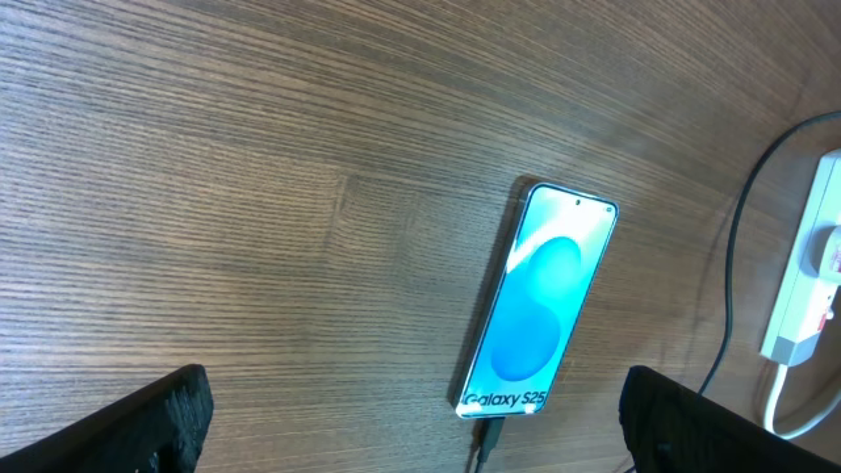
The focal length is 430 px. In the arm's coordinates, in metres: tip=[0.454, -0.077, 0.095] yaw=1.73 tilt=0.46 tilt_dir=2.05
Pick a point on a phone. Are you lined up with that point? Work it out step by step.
Phone: at (565, 218)
Going straight down, the gripper lands at: (315, 245)
Error right in the image: about 0.135 m
Error up in the image: about 0.000 m
Image right, in the arm's axes = (cos(yaw), sin(yaw)) = (cos(1.73), sin(1.73)) = (-0.159, 0.987)
Image up, in the arm's axes = (-sin(yaw), cos(yaw)) = (-0.987, -0.159)
Move = error right * image right + error up * image up = 0.135 * (-0.159, 0.987) + 0.000 * (-0.987, -0.159) = (-0.021, 0.133) m
Target = tip + move = (0.454, -0.077) + (-0.021, 0.133) = (0.433, 0.056) m
Distance to move = sqrt((-0.021)^2 + 0.133^2) = 0.135 m
Lined up (within 0.02 m)? 0.135 >= 0.02, so no
